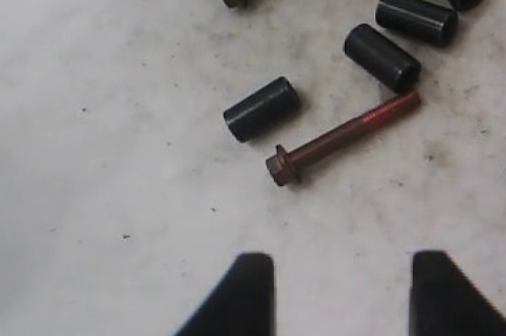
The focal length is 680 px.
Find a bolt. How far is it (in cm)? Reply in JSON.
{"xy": [342, 132], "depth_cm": 30.2}
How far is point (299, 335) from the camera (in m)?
0.29
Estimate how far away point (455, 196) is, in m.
0.29
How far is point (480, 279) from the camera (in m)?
0.27
